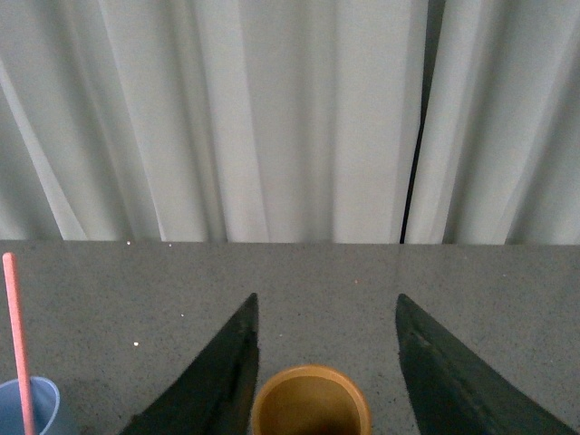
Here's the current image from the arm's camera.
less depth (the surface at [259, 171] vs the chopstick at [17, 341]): The chopstick at [17, 341]
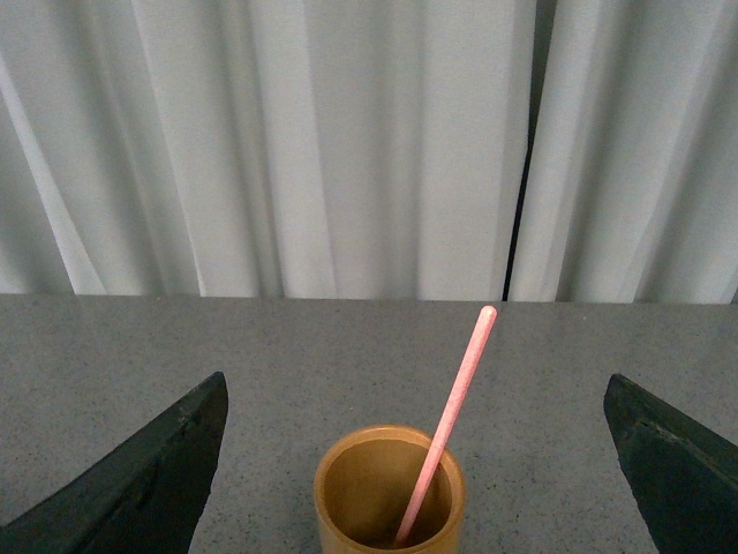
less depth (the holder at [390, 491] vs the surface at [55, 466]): The holder at [390, 491]
